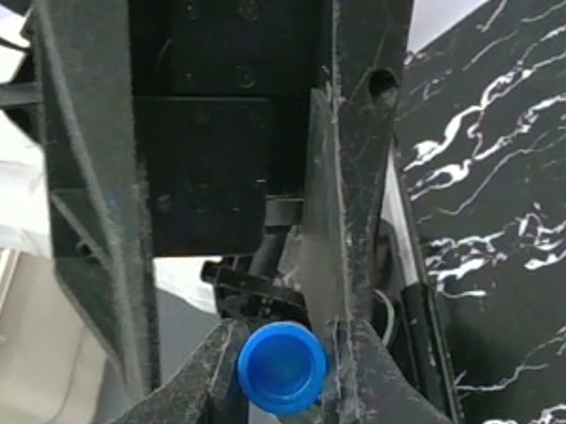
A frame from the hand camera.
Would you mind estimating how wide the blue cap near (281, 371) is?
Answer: 1.3 cm
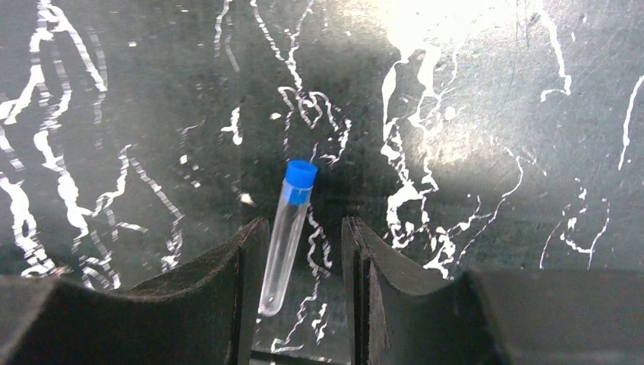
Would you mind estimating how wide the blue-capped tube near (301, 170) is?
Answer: 1.3 cm
